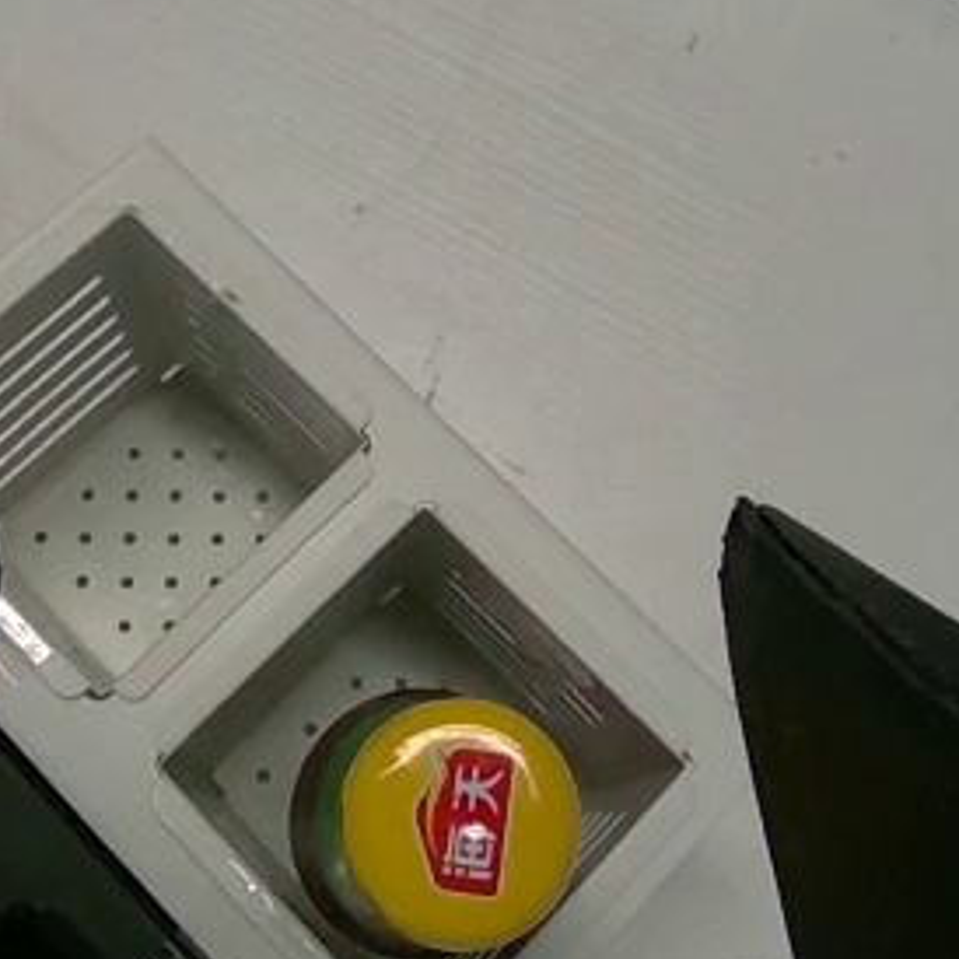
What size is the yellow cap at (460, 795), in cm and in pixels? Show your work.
True size ≈ 3.3 cm
Edges: (460, 698), (460, 950)
Size in pixels = 950 − 698 = 252 px
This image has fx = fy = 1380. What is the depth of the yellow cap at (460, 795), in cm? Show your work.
Depth = focal length × true size ÷ size in pixels = 1380 × 3.3 ÷ 252 = 18.1 cm
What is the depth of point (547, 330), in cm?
43.9
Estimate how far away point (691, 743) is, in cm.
27.3
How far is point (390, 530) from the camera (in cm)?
28.2
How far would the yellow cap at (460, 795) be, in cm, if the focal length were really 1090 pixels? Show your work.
Depth = focal length × true size ÷ size in pixels = 1090 × 3.3 ÷ 252 = 14.3 cm
